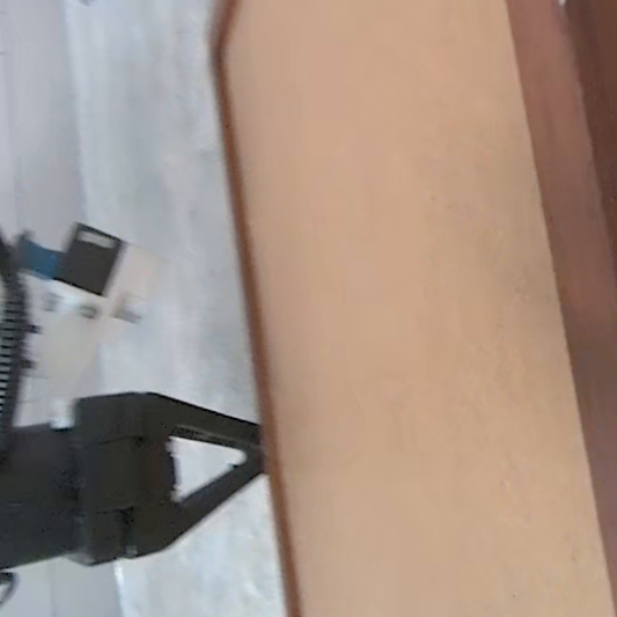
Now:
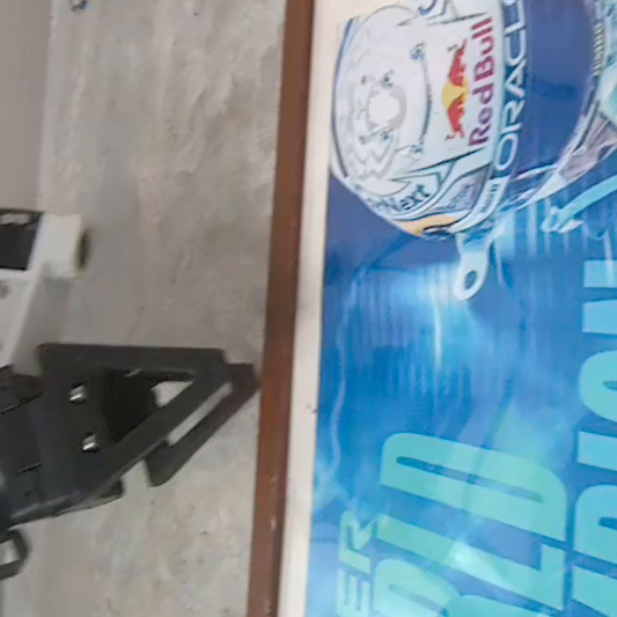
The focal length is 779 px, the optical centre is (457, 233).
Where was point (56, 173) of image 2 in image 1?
[96, 176]
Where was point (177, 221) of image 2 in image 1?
[206, 205]
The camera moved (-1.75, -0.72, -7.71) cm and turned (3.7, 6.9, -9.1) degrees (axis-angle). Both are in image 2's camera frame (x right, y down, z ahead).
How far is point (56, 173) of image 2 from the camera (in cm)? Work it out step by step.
Match in image 1: (96, 176)
Lens distortion: small
With the camera's turn undone = (96, 176) rotated by (-3.7, -6.9, 9.1) degrees = (-12, 157)
Disparity in x = -12 - 56 = -68 px
Pixels from centre = -12 - 457 = -469 px
Depth = (focal length × move right - pixels from centre × move ahead) / disparity = (779 × (-1.75) - (-469) × (-7.71)) / (-68) = (-1363.25 - 3615.99) / (-68) = -4979.24 / (-68) = 73.2 cm
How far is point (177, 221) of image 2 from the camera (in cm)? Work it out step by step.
Match in image 1: (206, 205)
Lens distortion: small
With the camera's turn undone = (206, 205) rotated by (-3.7, -6.9, 9.1) degrees = (103, 206)
Disparity in x = 103 - 177 = -74 px
Pixels from centre = 103 - 457 = -354 px
Depth = (focal length × move right - pixels from centre × move ahead) / disparity = (779 × (-1.75) - (-354) × (-7.71)) / (-74) = (-1363.25 - 2729.34) / (-74) = -4092.59 / (-74) = 55.3 cm
